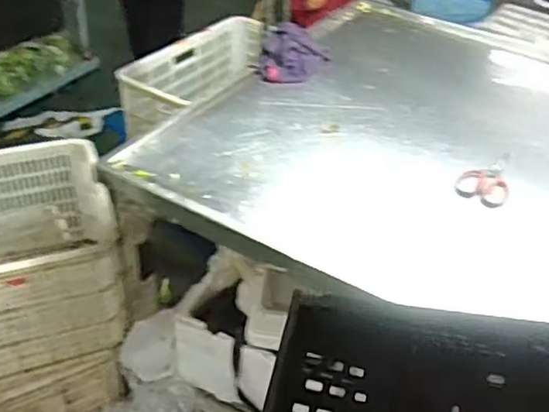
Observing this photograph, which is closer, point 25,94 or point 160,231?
point 160,231

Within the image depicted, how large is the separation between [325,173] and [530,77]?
2.362 feet

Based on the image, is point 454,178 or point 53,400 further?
point 53,400

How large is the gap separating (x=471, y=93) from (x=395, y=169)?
0.451m

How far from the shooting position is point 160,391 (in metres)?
1.397

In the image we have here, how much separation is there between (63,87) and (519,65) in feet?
6.410

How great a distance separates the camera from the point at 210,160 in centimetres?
113.4

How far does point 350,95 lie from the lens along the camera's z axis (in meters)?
1.378

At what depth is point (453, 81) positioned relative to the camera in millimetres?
1494

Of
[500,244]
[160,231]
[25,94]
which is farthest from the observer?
[25,94]

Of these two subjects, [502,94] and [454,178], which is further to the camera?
[502,94]

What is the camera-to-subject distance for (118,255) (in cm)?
128.2

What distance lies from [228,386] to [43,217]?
85.0 cm

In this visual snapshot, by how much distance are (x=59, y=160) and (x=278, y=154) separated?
63.0cm

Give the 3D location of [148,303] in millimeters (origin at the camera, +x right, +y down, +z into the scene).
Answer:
(-269, 208, 1322)

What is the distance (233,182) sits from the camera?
110.1 centimetres

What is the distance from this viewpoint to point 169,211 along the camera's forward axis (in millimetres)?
1093

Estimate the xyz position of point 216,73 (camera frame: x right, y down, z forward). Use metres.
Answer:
(-0.199, -0.456, 2.113)

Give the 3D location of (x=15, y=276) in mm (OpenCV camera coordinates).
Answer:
(-501, 137, 1210)

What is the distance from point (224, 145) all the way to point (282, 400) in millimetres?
668

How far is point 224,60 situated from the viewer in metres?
2.121

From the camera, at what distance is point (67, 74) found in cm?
270.6

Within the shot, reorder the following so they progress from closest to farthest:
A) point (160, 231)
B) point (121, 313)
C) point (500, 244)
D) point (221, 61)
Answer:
point (500, 244) < point (121, 313) < point (160, 231) < point (221, 61)
